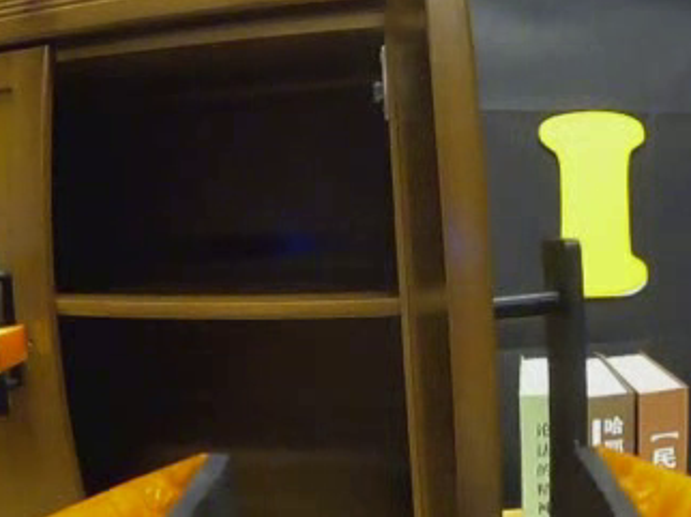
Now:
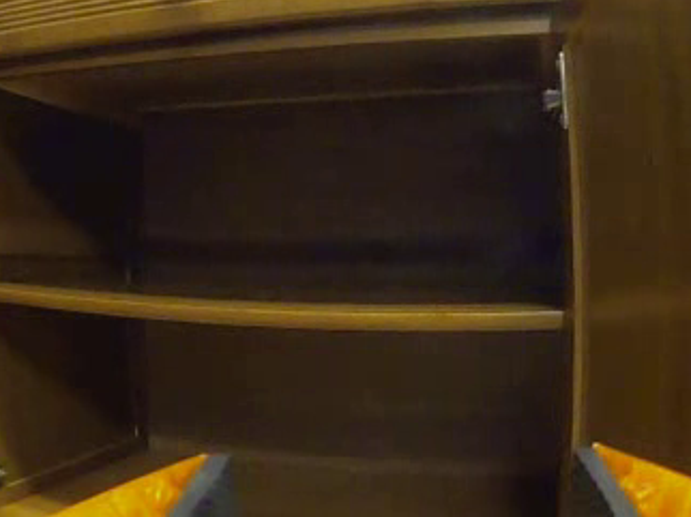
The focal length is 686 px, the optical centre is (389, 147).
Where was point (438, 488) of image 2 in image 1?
[333, 478]
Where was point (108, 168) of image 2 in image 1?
out of view
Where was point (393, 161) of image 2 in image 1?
[270, 158]
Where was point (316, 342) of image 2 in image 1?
[206, 337]
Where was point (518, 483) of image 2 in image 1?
[411, 472]
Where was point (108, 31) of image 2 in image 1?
out of view
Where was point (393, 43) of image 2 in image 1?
[234, 43]
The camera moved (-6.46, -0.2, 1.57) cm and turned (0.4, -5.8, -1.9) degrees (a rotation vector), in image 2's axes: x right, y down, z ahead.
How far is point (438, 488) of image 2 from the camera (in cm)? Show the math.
In image 1: (333, 478)
Lens distortion: too large to triangulate
Estimated depth ≈ 71.5 cm
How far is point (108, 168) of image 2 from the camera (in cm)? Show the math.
In image 1: out of view, so can't triangulate
Estimated depth ≈ 78.4 cm
